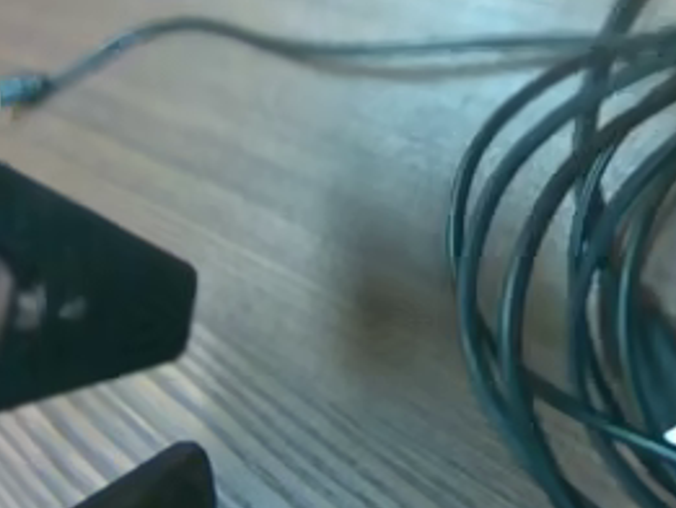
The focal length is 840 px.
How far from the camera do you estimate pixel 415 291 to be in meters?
0.22

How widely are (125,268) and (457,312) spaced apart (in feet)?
0.34

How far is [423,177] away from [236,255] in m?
0.07

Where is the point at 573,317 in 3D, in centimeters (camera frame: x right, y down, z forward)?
(5.4, 1.5, 19.0)

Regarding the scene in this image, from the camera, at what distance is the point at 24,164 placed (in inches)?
13.51

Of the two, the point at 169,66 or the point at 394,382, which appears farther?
the point at 169,66

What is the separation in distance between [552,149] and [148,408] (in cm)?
14.6

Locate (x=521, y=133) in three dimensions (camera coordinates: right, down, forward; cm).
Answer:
(4.8, -3.1, 21.5)

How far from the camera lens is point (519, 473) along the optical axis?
0.20 metres

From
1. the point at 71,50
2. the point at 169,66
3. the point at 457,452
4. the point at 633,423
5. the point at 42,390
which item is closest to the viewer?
the point at 42,390

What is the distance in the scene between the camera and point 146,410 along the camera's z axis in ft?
0.90

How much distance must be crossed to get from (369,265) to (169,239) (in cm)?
7.9

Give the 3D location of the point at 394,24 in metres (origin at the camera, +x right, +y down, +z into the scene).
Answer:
(0.017, -0.069, 0.250)

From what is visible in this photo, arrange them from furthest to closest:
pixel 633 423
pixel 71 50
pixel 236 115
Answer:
pixel 71 50
pixel 236 115
pixel 633 423

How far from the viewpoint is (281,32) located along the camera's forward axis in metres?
0.28

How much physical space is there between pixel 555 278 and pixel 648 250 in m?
0.02

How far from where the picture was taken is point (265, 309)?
0.26 meters

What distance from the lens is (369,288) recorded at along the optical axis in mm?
234

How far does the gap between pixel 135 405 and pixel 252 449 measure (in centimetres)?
4.9

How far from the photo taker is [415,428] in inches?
8.48

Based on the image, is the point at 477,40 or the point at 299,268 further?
the point at 299,268

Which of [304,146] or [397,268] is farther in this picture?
[304,146]

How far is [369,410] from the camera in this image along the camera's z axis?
22.5 centimetres
